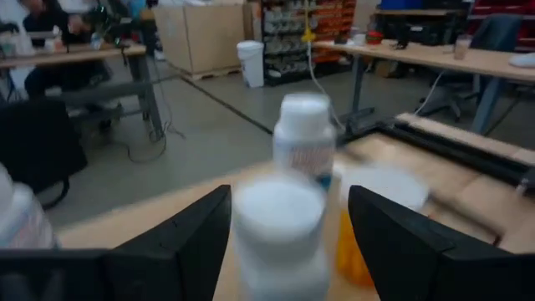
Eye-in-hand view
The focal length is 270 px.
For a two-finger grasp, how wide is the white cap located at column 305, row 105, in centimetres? 4
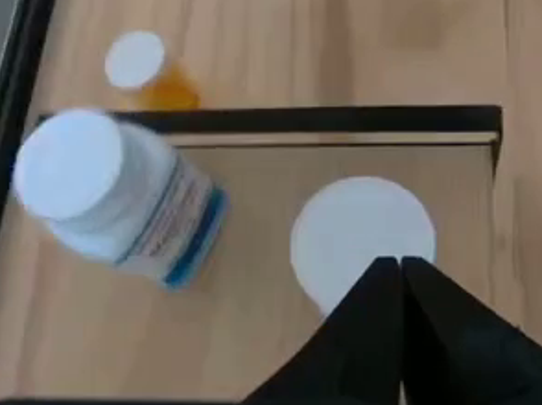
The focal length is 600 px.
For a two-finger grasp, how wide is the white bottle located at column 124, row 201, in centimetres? 5
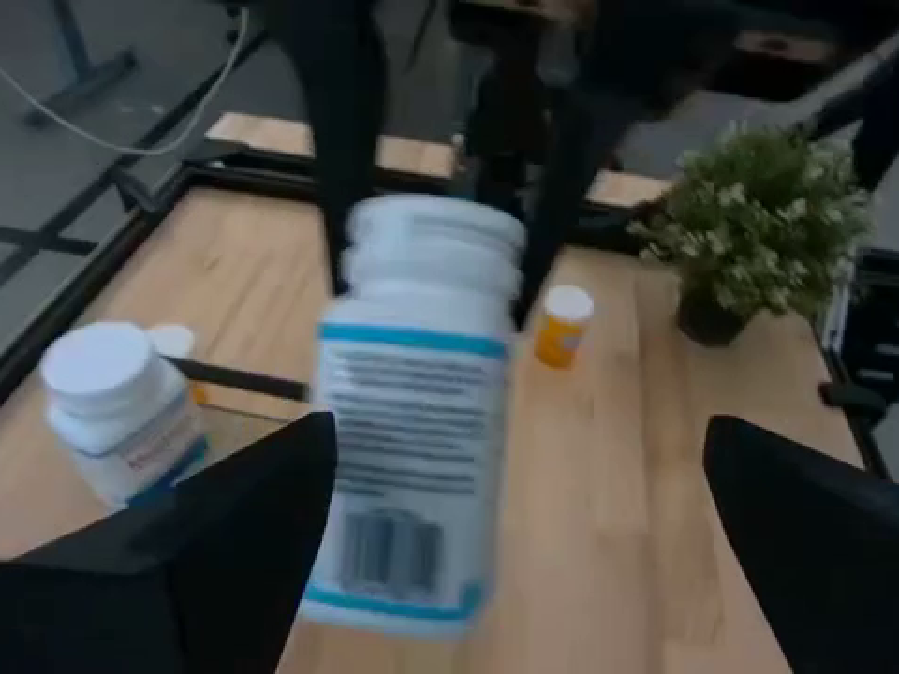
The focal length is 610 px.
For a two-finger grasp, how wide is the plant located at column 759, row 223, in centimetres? 15
